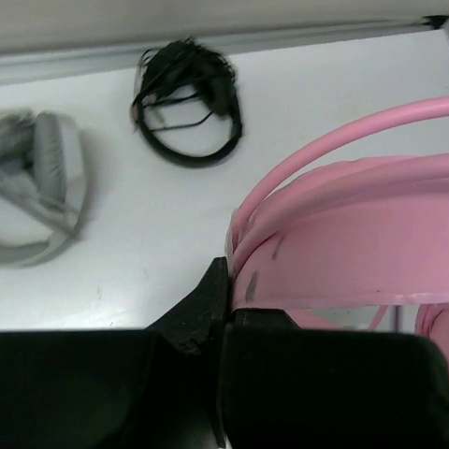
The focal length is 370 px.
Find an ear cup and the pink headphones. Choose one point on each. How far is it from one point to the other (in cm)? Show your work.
Ear cup: pixel (49, 173), depth ≈ 41.8 cm
Pink headphones: pixel (443, 233), depth ≈ 8.4 cm
Difference across the image ≈ 28.5 cm
Depth difference = 41.8 − 8.4 = 33.4 cm
Total distance = √(difference across the image² + depth difference²) = √(28.5² + 33.4²) = 43.9 cm
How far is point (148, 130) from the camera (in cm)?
51.5
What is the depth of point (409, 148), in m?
0.69
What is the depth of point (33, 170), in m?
0.48
